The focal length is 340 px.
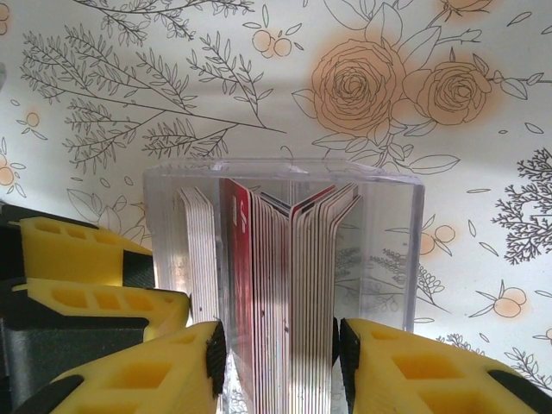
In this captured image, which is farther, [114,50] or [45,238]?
[114,50]

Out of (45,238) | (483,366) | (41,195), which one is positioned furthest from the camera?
(41,195)

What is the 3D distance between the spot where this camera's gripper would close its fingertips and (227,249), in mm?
38

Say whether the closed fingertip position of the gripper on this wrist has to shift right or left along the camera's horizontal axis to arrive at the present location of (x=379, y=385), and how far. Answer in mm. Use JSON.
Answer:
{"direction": "right", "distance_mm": 17}

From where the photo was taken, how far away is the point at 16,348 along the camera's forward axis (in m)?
0.085

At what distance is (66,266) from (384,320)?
0.144 metres

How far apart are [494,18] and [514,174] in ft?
0.210

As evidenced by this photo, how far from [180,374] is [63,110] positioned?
182 mm

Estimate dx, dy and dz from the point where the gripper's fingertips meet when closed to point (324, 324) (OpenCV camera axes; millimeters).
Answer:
(12, -1, 5)

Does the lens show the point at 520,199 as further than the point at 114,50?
No

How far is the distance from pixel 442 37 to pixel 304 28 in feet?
0.192

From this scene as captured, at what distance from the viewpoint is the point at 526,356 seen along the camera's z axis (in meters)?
0.154

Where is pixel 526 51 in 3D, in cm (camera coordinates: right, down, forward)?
(9.9, -6.2, 13.3)

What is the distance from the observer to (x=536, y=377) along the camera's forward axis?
0.507 ft

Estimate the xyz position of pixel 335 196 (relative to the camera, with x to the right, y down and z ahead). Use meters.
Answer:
(0.016, -0.003, 0.096)

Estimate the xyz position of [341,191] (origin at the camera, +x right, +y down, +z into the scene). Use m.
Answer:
(0.018, -0.004, 0.098)

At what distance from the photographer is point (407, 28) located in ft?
0.463

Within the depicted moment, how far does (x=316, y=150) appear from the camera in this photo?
0.159 meters

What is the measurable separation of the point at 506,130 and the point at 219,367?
0.143 m

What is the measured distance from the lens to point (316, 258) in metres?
0.095

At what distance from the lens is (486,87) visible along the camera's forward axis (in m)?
0.139

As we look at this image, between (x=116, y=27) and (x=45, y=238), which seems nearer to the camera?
(x=45, y=238)

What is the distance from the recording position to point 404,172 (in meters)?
0.152

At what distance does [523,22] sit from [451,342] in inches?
5.58

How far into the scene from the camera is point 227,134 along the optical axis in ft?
0.550

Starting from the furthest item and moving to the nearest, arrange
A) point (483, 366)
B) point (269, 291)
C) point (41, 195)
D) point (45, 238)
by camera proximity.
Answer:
1. point (41, 195)
2. point (45, 238)
3. point (269, 291)
4. point (483, 366)

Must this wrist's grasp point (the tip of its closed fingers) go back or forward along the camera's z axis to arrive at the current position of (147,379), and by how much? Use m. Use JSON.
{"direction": "back", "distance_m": 0.022}
